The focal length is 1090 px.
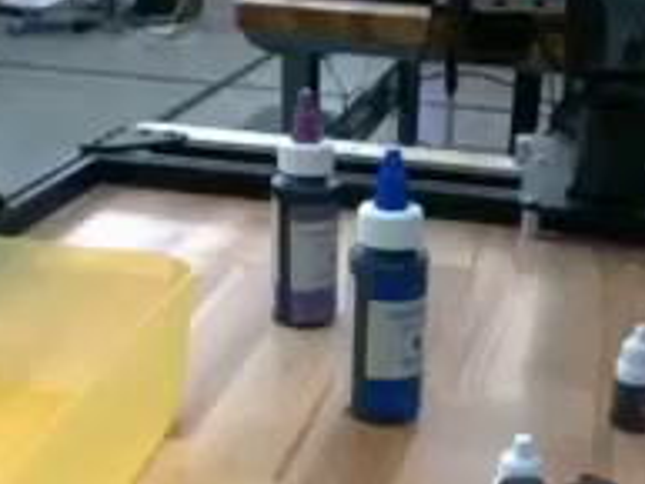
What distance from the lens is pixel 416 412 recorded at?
0.483m

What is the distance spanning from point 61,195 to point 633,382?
0.473 metres

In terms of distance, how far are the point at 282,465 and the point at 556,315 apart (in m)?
0.238

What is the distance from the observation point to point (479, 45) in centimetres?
60.2

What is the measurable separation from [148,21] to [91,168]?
15.988 ft

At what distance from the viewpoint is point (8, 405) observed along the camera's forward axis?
0.480m

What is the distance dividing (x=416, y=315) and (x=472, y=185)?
13.84 inches

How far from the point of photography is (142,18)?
5532 millimetres

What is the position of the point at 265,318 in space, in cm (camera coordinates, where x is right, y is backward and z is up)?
(-2.9, -59.1, -4.2)

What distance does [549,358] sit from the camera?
55.2 cm

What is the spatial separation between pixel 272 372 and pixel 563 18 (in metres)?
0.248

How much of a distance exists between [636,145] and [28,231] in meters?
0.410

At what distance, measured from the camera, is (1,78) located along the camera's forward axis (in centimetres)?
480.5

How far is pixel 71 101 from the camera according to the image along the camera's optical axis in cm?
449.2

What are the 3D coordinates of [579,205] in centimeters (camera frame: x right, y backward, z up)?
(17.9, -73.7, 2.5)

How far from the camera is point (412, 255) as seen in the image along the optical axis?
0.462 metres

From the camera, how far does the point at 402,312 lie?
0.465 metres

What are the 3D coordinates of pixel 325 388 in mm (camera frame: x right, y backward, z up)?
(3, -508, -69)
